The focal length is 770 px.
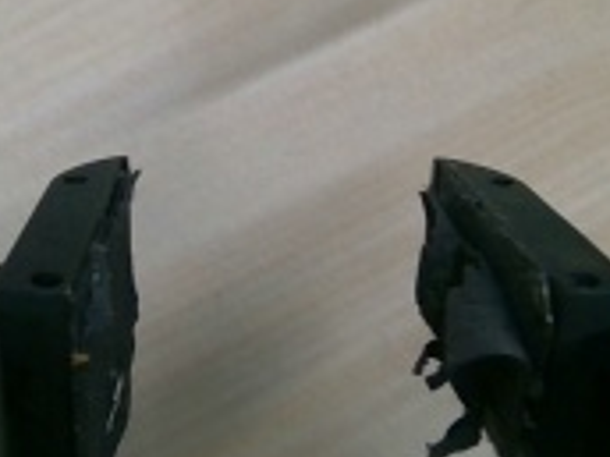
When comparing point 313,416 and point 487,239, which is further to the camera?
point 313,416

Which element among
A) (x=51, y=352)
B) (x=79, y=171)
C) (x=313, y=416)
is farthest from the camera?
(x=313, y=416)

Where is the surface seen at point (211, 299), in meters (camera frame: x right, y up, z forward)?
(-0.018, -0.013, 0.148)

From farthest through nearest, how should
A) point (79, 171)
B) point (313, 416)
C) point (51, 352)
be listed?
point (313, 416), point (79, 171), point (51, 352)

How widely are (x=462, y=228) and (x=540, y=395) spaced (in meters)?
0.023

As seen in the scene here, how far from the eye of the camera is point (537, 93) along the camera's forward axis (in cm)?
17.0

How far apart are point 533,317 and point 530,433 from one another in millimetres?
12

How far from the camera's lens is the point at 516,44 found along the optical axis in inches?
6.80

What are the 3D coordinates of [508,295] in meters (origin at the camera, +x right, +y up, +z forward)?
(0.021, -0.007, 0.084)

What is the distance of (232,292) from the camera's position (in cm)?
14.9

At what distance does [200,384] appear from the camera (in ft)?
0.471

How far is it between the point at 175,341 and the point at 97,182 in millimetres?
55

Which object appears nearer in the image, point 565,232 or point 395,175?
point 565,232

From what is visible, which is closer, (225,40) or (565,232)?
(565,232)

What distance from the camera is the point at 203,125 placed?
0.157 metres

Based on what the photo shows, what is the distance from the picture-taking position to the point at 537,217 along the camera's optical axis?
8.8 cm

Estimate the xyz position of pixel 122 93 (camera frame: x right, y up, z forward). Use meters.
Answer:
(-0.038, 0.028, 0.156)

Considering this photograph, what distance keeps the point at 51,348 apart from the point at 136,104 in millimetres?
90

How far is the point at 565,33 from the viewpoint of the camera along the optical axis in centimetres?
17.5

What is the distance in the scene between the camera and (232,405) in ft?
0.471

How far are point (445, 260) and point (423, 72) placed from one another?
0.079 meters

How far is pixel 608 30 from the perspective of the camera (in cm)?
17.7
